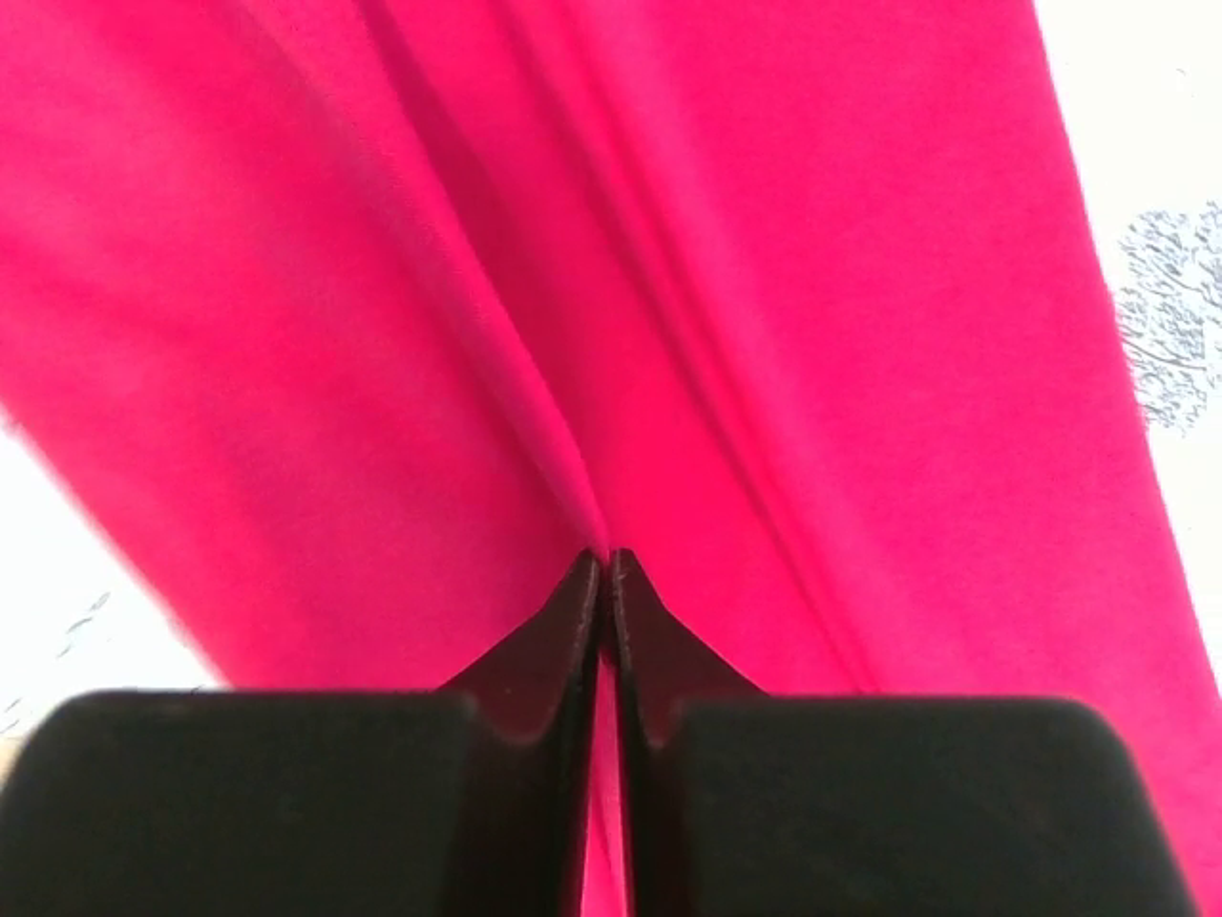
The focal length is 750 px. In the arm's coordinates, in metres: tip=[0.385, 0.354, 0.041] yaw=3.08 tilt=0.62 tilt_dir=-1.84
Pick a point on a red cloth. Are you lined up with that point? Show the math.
Red cloth: pixel (401, 295)
Going straight down, the gripper lands at: (594, 535)
Offset right in the image: about -0.038 m
Offset up in the image: about 0.051 m
Image right, in the arm's axes = (cos(yaw), sin(yaw)) = (cos(3.08), sin(3.08)) = (-0.998, 0.062)
Image up, in the arm's axes = (-sin(yaw), cos(yaw)) = (-0.062, -0.998)
Move = offset right * image right + offset up * image up = -0.038 * (-0.998, 0.062) + 0.051 * (-0.062, -0.998) = (0.035, -0.053) m
Goal = tip + move = (0.385, 0.354) + (0.035, -0.053) = (0.420, 0.301) m
Distance to move = sqrt(0.035^2 + (-0.053)^2) = 0.064 m
Lined up (within 0.02 m)? 0.064 >= 0.02, so no
